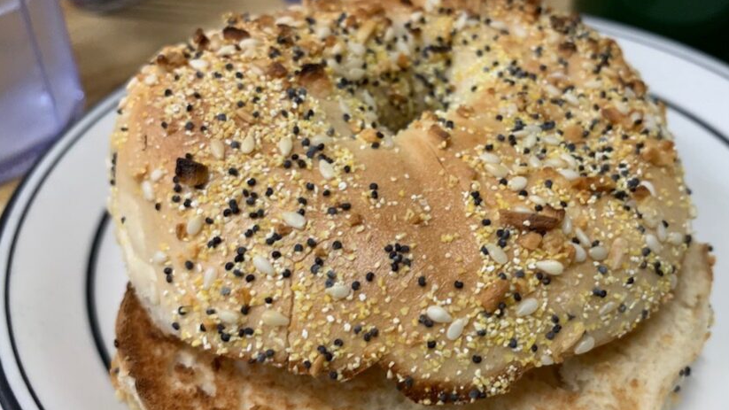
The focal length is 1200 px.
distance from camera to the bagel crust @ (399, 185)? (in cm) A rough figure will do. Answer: 25 cm from the camera.
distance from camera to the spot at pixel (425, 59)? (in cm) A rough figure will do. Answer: 29 cm from the camera.
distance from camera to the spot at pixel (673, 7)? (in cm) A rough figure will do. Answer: 37 cm from the camera.
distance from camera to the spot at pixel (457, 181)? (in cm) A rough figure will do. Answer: 25 cm from the camera.
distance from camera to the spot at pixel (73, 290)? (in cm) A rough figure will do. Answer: 28 cm from the camera.
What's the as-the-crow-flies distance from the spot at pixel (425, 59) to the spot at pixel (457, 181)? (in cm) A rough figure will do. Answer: Roughly 5 cm.
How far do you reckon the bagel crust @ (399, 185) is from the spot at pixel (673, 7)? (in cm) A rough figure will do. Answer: Around 15 cm, point to point.
